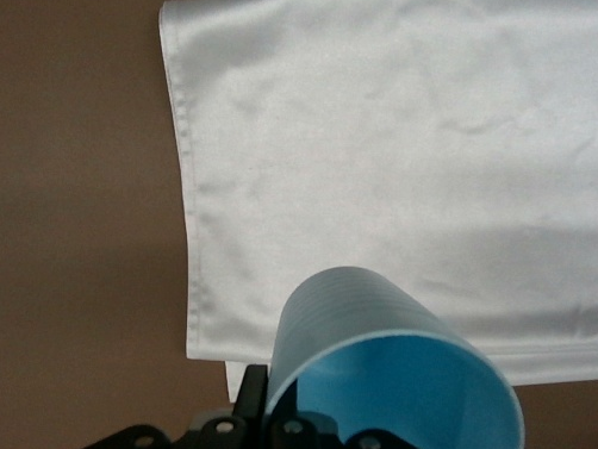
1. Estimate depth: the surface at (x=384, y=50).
38.4cm from the camera.
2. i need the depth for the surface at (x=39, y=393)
Its depth is about 43.7cm.
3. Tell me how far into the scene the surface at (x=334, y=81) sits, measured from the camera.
It's roughly 38.9cm from the lens.
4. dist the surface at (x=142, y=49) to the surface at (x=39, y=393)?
33.5cm
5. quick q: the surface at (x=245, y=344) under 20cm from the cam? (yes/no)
no
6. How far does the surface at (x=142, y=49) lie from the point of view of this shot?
I'd say 39.8cm.
